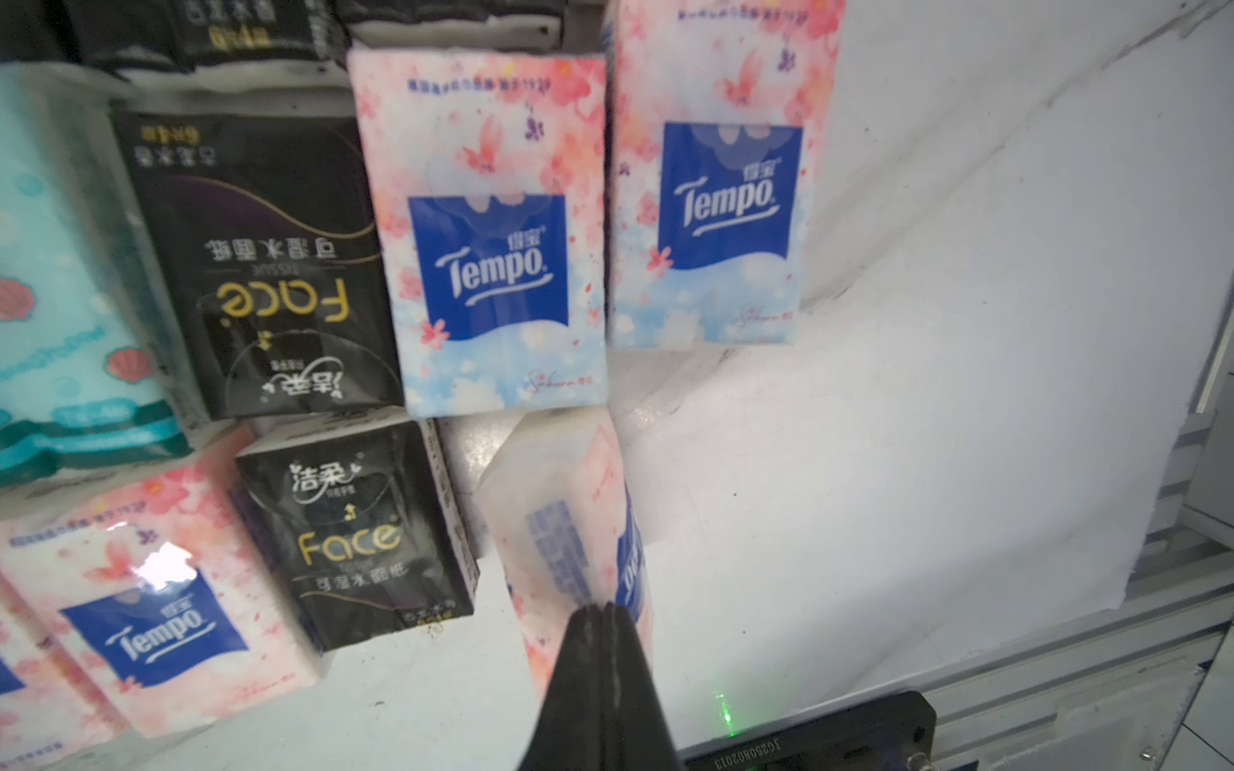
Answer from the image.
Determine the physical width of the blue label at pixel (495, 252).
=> 1.2 inches
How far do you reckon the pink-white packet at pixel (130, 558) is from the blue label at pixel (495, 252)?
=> 4.4 inches
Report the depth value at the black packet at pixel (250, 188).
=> 3.6 inches
